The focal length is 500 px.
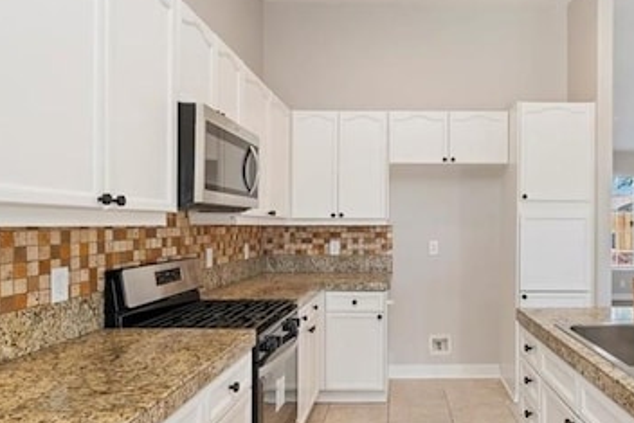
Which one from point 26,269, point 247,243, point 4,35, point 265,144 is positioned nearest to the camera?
point 4,35

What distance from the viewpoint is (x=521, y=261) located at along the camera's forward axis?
11.0 ft

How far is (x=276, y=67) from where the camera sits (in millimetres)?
4312

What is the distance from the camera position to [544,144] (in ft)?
10.9

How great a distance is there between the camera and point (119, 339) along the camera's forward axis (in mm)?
1893

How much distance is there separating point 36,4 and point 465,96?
10.9 feet

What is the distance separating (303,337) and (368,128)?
162cm

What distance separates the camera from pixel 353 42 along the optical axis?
4184 millimetres

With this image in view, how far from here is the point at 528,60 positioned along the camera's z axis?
3911 millimetres

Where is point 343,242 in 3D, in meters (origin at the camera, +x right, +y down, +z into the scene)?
(0.24, 0.25, 4.13)

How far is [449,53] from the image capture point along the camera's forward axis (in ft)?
13.3

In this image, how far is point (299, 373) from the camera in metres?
2.93

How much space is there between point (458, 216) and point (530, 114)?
3.48 ft

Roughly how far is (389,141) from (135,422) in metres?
2.94

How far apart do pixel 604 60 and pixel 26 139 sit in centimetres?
340

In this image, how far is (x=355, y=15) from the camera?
419 centimetres

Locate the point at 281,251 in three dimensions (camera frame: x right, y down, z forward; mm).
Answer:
(-245, 322, 4208)

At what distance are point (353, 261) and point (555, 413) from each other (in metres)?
2.48

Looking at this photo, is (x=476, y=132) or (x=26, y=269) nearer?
(x=26, y=269)

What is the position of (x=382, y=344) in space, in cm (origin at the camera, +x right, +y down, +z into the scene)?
(48, 94, 351)

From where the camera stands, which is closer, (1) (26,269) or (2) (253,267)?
(1) (26,269)

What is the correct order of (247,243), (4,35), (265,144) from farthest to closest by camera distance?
1. (247,243)
2. (265,144)
3. (4,35)
